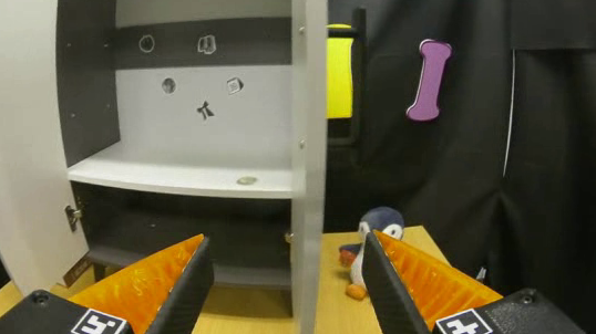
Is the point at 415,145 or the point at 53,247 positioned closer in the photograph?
the point at 53,247

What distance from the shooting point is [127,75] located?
63.2 centimetres

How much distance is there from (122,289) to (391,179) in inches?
40.03

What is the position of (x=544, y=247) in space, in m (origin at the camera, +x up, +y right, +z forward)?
(-0.338, 0.813, 0.823)

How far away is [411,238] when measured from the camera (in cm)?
87.1

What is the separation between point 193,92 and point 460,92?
79.1 cm

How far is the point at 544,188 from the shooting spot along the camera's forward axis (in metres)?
0.84

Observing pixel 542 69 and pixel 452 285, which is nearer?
pixel 452 285

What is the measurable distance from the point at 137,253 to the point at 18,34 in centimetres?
49.6

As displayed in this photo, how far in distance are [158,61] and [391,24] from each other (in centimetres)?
65.8

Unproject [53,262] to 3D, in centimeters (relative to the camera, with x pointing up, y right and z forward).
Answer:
(-22.6, -44.7, 46.7)

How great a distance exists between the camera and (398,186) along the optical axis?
3.480 feet

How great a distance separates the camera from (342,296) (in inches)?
24.61

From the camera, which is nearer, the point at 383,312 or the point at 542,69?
the point at 383,312

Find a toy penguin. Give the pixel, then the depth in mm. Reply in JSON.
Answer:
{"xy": [382, 217], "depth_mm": 577}

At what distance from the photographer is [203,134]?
676 mm

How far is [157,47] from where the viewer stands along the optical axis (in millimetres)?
602

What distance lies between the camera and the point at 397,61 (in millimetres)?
910
